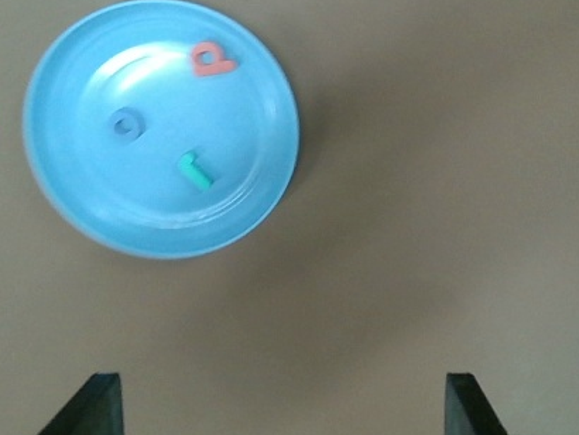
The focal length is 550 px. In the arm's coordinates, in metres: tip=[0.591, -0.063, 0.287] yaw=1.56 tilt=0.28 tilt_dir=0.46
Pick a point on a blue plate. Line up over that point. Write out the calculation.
Blue plate: at (161, 113)
Spot straight below the gripper: (258, 137)
Offset right in the image ≈ -0.072 m
Offset up in the image ≈ 0.023 m
Image right, in the arm's axes = (cos(yaw), sin(yaw)) = (cos(1.56), sin(1.56)) = (0.011, 1.000)
Image up, in the arm's axes = (-sin(yaw), cos(yaw)) = (-1.000, 0.011)
Move = offset right × image right + offset up × image up = -0.072 × (0.011, 1.000) + 0.023 × (-1.000, 0.011) = (-0.024, -0.072) m
Target = tip + move = (0.591, -0.063) + (-0.024, -0.072) = (0.567, -0.135) m
Distance to move = √((-0.024)² + (-0.072)²) = 0.076 m
Lined up already (within 0.02 m)? 0.076 ≥ 0.02, so no
